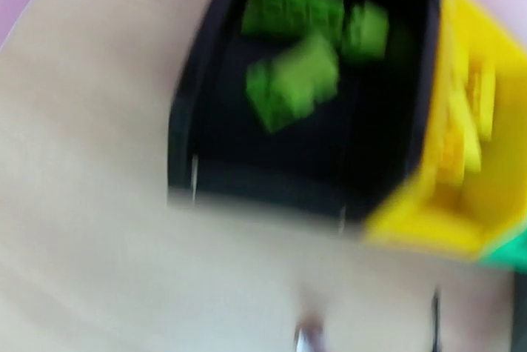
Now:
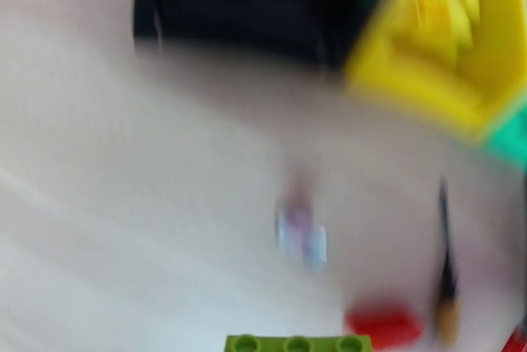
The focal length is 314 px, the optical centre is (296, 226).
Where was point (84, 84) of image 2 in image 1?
[115, 208]
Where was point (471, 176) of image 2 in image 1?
[464, 277]
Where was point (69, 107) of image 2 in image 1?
[101, 228]
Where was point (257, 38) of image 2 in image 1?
[288, 201]
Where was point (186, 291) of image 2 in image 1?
out of view
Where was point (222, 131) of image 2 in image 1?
[250, 264]
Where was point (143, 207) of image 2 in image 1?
[180, 322]
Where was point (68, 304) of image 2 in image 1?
out of view
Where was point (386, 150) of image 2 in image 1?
[391, 270]
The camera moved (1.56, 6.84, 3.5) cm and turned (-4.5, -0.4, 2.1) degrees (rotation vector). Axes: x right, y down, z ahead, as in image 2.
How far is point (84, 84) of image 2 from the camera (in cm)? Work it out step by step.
Same point in image 1: (115, 208)
Lens distortion: too large to triangulate
Depth by eye ≈ 14.5 cm
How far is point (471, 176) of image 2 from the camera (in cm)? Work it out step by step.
Same point in image 1: (464, 277)
Lens distortion: too large to triangulate
Depth by eye ≈ 24.3 cm
